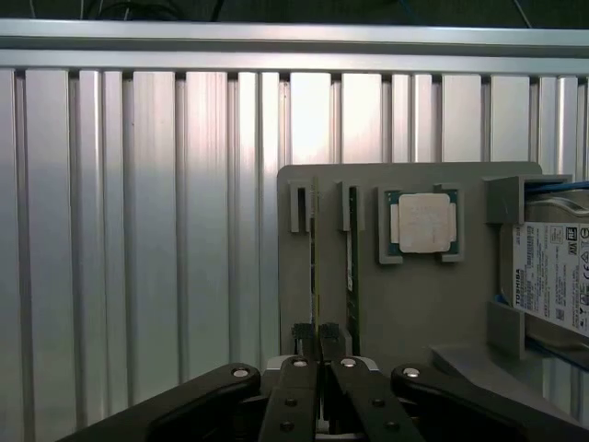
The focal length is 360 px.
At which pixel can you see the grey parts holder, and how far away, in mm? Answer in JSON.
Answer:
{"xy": [404, 312], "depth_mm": 277}

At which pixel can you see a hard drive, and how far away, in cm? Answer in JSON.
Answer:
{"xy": [557, 276], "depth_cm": 21.5}

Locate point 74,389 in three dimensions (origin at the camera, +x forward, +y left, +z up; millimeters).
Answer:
(275, 168, -126)

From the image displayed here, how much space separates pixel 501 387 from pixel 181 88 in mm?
301

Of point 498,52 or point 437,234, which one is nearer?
point 437,234

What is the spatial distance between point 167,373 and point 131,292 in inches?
2.71

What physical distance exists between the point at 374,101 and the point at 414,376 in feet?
0.756

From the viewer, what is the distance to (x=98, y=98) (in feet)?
0.896

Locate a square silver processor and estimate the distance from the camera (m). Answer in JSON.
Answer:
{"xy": [425, 223], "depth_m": 0.263}

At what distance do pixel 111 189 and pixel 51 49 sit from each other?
0.116 metres

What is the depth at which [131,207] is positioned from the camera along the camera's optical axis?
27.7 cm

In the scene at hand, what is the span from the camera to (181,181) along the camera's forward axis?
0.278 metres

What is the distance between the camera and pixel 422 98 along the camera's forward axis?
0.282 m

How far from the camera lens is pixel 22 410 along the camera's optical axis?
27.5 centimetres

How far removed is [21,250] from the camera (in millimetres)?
273

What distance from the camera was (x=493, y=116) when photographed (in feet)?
0.933

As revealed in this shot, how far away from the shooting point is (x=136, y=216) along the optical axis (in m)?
0.275

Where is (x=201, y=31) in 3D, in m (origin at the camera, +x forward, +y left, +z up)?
(0.273, 0.070, 0.147)

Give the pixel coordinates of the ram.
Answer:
(314, 266)
